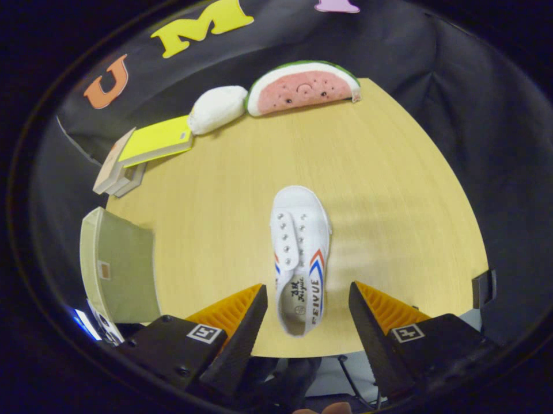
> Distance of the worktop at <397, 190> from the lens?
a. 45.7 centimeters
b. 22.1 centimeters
b
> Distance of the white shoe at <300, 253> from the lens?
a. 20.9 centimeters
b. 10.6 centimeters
a
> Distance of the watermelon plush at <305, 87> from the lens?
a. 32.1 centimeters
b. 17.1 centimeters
a
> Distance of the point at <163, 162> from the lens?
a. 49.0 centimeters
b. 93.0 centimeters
a
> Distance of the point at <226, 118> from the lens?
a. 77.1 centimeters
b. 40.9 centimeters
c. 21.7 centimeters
b
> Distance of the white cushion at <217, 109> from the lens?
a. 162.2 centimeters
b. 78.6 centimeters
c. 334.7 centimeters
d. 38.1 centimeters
d
